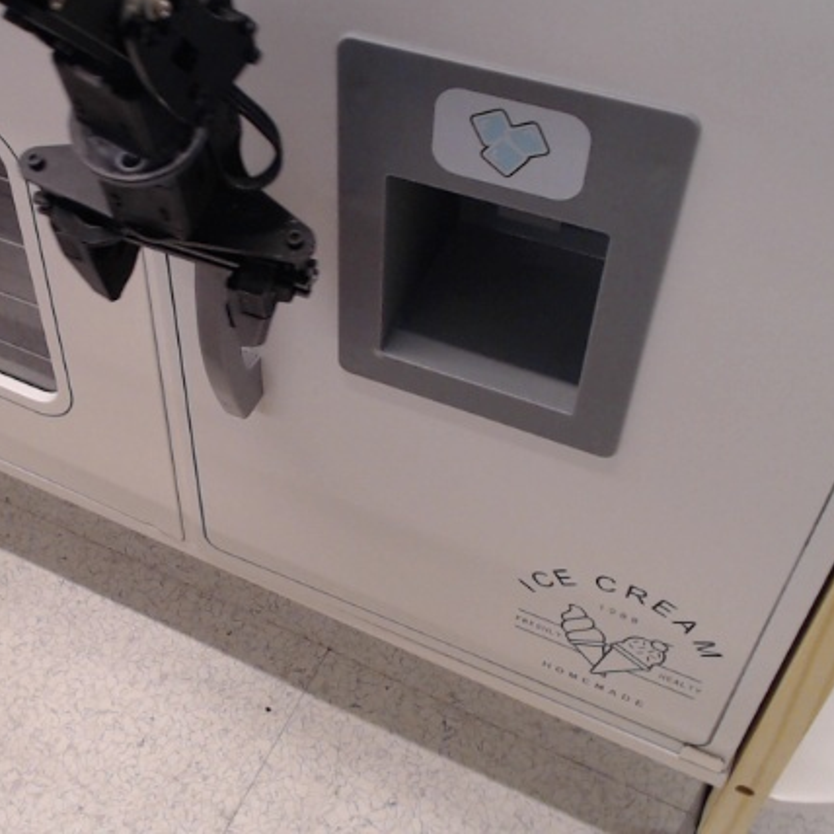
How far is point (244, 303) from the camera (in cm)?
39.0
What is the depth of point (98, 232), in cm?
40.7
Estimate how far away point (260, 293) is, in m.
0.381
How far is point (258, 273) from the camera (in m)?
0.382
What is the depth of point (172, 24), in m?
0.283
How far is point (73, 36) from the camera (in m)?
0.256
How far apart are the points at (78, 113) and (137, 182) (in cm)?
2.5
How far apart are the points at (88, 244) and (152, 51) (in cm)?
13.0
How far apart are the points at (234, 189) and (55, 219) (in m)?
0.064
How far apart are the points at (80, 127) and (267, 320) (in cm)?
9.7
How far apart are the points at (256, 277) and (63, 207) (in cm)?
7.1
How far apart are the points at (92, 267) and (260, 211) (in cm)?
7.3
